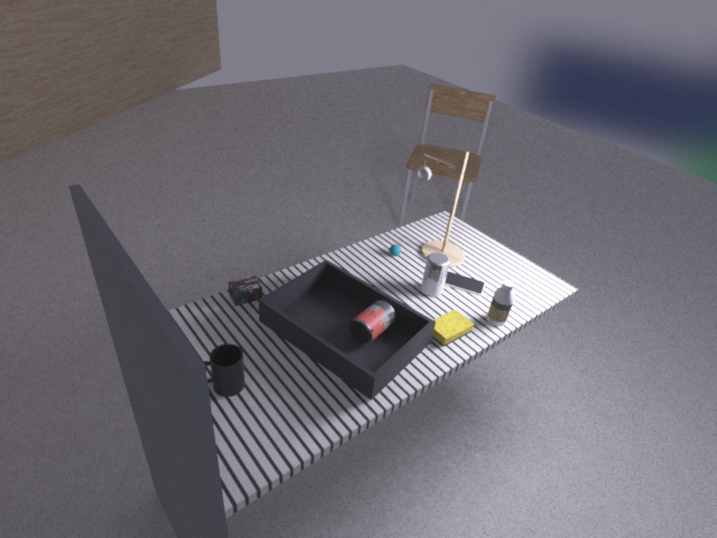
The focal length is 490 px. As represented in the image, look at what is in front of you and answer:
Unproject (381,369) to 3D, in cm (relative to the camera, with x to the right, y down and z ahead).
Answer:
(5.2, 22.8, 109.9)

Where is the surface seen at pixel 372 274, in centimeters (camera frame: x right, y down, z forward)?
(4.3, 1.8, 151.2)

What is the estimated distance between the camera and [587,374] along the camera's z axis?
2341mm

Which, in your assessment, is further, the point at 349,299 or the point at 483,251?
the point at 483,251

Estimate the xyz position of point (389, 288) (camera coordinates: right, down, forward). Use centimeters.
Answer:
(9.3, 5.8, 146.5)

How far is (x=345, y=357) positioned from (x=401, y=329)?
0.25 m

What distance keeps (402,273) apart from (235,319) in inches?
21.23

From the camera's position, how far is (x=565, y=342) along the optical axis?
2.51 m

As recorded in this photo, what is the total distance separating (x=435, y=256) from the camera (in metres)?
1.41

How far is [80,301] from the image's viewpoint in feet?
7.94

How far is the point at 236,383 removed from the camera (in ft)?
3.53

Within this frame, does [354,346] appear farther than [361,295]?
No

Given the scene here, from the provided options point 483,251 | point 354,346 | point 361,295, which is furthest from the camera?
point 483,251

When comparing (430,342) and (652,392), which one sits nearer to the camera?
(430,342)

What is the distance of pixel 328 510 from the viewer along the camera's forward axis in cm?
169.5

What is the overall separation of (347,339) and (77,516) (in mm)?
1145

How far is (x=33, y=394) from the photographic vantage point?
1962 millimetres

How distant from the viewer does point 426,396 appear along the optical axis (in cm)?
214.0

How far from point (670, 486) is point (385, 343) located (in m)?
1.46

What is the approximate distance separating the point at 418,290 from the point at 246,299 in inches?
19.87

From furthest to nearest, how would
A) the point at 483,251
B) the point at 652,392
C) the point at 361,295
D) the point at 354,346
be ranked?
the point at 652,392
the point at 483,251
the point at 361,295
the point at 354,346

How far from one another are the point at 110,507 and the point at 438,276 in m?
1.34

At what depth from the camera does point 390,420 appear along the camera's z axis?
2.02m
